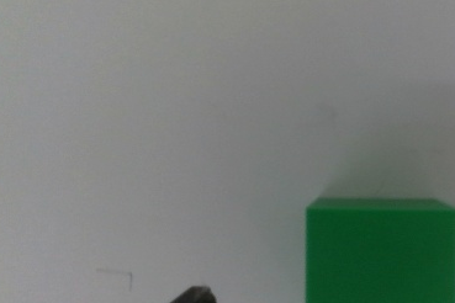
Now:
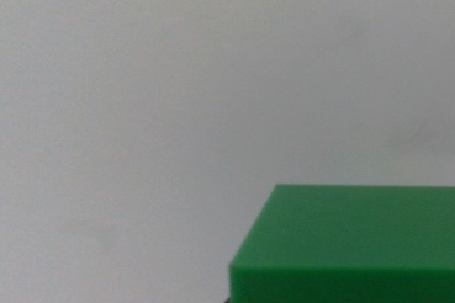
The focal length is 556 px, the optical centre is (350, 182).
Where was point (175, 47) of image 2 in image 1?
[199, 135]
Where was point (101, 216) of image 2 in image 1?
[140, 262]
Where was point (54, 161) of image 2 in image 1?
[107, 221]
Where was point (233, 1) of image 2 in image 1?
[242, 101]
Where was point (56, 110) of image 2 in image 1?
[110, 182]
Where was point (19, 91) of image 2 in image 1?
[83, 169]
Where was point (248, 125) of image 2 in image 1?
[252, 191]
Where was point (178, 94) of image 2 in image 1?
[200, 169]
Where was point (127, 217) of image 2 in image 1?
[160, 262]
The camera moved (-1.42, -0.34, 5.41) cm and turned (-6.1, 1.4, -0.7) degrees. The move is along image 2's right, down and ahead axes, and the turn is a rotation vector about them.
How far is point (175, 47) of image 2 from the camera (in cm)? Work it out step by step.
Match in image 1: (199, 135)
Lens distortion: small
Without the rotation = (199, 135) rotated by (6.1, -1.4, 0.7) degrees = (183, 72)
Disparity in y = 72 - 47 = 25 px
Pixels from centre = 72 - 182 = -110 px
Depth = (focal length × move down - pixels from centre × move ahead) / disparity = (556 × (-0.34) - (-110) × 5.41) / 25 = (-189.04 - (-595.1)) / 25 = 406.06 / 25 = 16.2 cm
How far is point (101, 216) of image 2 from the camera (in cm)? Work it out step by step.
Match in image 1: (140, 262)
Lens distortion: small
Without the rotation = (140, 262) rotated by (6.1, -1.4, 0.7) degrees = (126, 200)
Disparity in x = 126 - 101 = 25 px
Pixels from centre = 126 - 350 = -224 px
Depth = (focal length × move right - pixels from centre × move ahead) / disparity = (556 × (-1.42) - (-224) × 5.41) / 25 = (-789.52 - (-1211.84)) / 25 = 422.32 / 25 = 16.9 cm
